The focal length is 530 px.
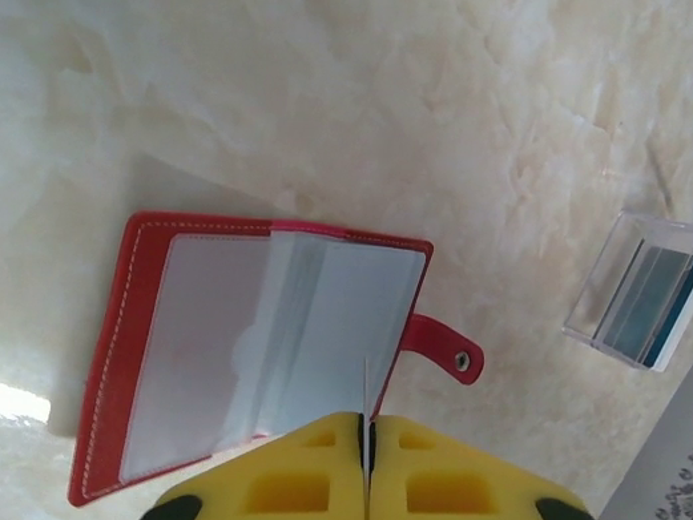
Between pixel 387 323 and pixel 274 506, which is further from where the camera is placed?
pixel 387 323

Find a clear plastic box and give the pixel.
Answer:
(641,291)

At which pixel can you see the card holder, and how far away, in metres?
(214, 339), 0.194 metres

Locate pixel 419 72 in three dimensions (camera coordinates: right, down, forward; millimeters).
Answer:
(32, -82, 227)

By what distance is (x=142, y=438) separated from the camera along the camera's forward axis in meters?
0.187

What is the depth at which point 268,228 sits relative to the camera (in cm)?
19.7

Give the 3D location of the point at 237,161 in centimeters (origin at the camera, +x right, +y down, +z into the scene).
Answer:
(-4.0, -3.6, 19.2)

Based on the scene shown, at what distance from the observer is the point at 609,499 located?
2.126 feet

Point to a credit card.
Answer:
(366, 385)

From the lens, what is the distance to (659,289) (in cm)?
36.8

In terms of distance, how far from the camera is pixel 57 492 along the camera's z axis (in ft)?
0.644

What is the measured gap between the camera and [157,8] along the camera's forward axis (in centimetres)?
15.9

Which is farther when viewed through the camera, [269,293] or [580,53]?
[580,53]

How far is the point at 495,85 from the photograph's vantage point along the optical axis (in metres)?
0.259

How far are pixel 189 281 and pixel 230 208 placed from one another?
35 mm

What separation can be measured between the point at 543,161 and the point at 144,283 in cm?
23.9

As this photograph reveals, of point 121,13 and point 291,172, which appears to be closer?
point 121,13

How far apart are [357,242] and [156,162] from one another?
91mm

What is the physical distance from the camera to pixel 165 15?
160 mm

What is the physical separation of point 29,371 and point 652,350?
36.8 cm
